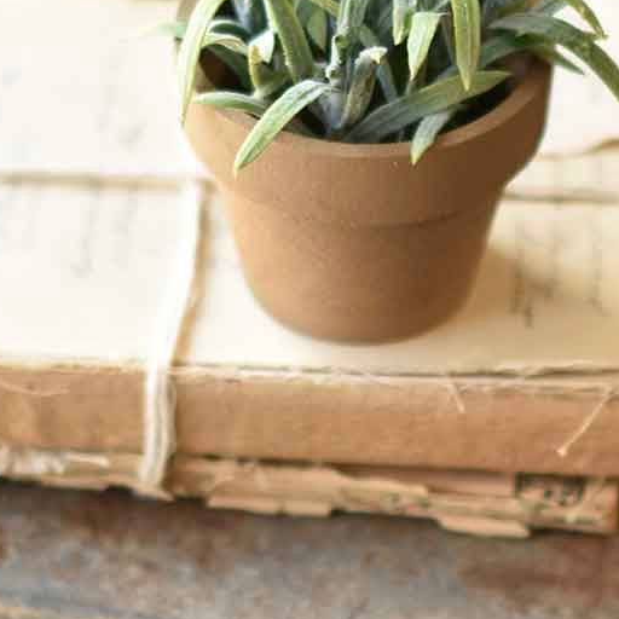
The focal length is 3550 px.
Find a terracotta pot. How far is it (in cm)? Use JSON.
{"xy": [369, 217], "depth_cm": 65.4}
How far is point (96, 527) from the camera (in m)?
0.705
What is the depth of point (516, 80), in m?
0.662
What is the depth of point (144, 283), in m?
0.710
